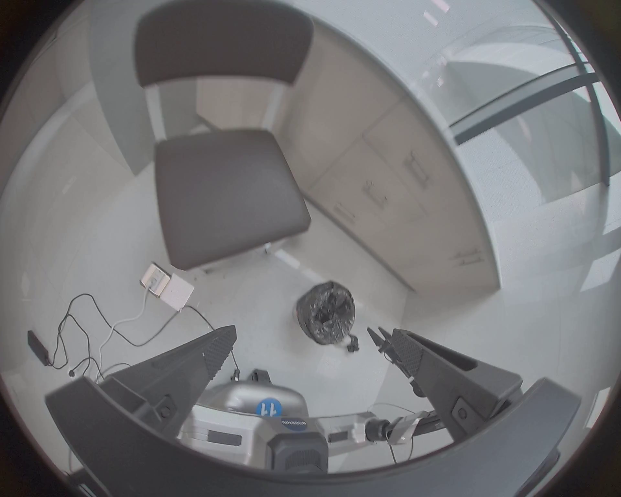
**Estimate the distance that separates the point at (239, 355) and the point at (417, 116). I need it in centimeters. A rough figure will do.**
117 centimeters

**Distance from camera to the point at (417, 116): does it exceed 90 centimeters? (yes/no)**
no

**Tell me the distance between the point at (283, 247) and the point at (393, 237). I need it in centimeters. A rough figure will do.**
62 centimeters

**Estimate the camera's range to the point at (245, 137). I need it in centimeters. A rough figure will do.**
43 centimeters

